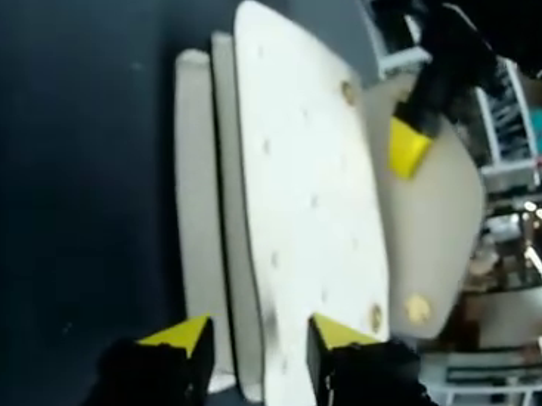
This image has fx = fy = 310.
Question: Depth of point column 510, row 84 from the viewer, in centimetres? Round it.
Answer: 190 centimetres

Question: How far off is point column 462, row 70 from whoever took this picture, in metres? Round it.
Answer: 0.16 metres

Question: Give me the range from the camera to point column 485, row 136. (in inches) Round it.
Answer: 88 inches

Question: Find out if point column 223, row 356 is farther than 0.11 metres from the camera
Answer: yep

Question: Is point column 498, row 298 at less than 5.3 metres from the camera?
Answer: yep

